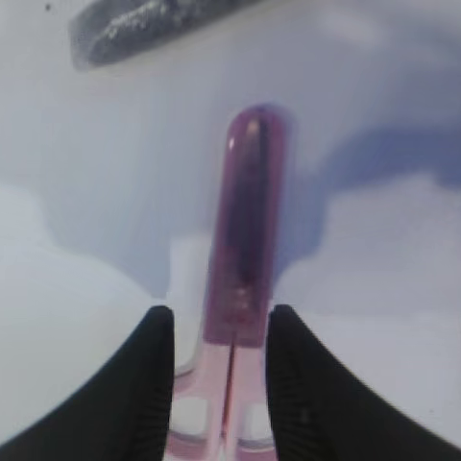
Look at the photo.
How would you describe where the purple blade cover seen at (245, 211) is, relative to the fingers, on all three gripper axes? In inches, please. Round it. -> Expressed in the hand's own frame, the displacement to the purple blade cover seen at (245, 211) is 0 inches to the right, 1 inch up and 1 inch forward.
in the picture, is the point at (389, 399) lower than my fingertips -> Yes.
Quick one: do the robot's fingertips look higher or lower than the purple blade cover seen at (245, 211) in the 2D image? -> The robot's fingertips are lower in the 2D image.
